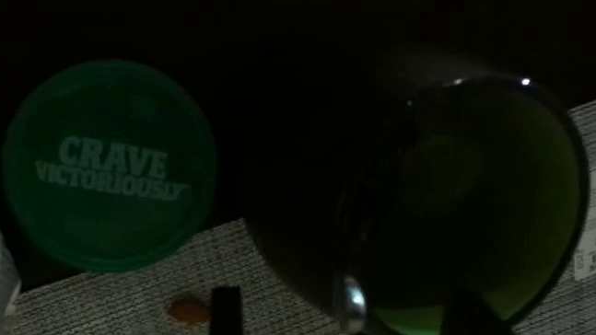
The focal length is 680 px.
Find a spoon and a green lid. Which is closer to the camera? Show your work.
Spoon: at (352, 303), depth ≈ 14.7 cm
Green lid: at (109, 167), depth ≈ 27.1 cm
Comparison: 14.7 < 27.1
Closer: spoon
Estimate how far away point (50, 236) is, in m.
0.273
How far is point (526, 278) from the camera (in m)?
0.227
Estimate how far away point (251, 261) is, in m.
0.307
